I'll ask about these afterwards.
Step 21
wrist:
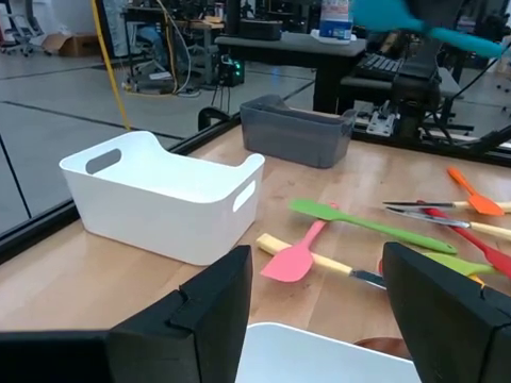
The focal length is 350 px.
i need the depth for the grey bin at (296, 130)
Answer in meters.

roughly 0.563m

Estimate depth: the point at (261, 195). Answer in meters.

roughly 0.486m

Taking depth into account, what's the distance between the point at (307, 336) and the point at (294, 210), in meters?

roughly 0.271m

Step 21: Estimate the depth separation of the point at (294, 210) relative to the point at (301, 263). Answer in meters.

roughly 0.131m

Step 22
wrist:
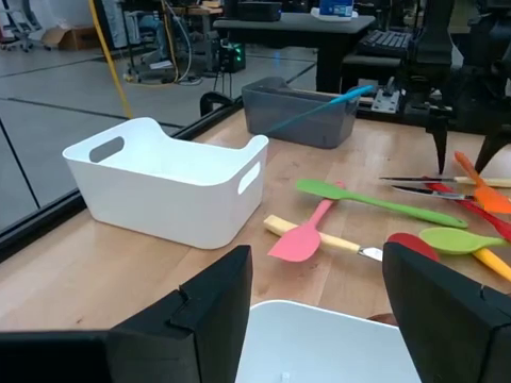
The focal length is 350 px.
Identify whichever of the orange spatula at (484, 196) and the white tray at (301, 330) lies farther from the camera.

the orange spatula

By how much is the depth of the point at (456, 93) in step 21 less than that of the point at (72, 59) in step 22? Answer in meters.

3.955m

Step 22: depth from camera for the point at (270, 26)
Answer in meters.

roughly 1.010m

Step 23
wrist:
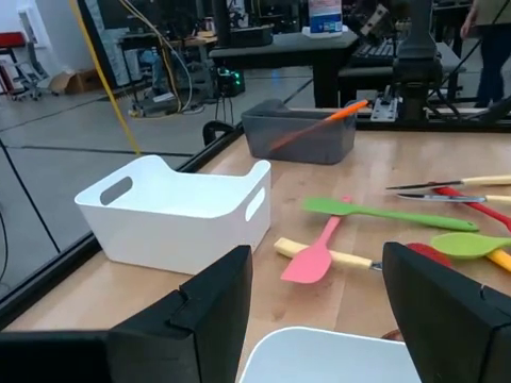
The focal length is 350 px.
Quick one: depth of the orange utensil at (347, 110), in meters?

roughly 0.519m

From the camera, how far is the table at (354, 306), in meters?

roughly 0.294m

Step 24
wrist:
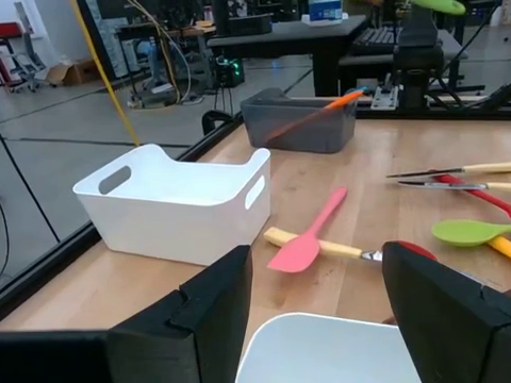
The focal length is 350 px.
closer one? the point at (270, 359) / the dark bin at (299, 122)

the point at (270, 359)

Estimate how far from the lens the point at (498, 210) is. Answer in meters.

roughly 0.364m

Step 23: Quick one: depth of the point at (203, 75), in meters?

roughly 3.854m

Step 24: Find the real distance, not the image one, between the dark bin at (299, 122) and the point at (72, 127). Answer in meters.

roughly 3.655m

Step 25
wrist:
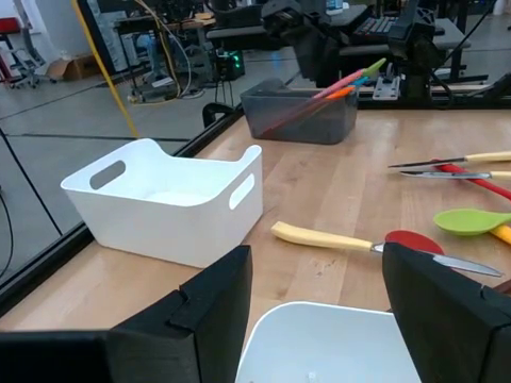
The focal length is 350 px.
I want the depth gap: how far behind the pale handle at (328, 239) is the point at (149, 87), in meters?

roughly 3.636m

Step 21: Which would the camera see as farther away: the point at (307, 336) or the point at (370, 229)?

the point at (370, 229)

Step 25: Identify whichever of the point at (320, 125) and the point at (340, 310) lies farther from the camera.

the point at (320, 125)

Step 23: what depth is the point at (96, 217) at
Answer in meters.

roughly 0.352m

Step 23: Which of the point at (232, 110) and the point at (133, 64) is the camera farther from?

the point at (133, 64)

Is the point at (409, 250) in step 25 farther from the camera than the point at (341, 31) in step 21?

nope

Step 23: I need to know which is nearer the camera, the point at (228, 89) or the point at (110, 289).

the point at (110, 289)

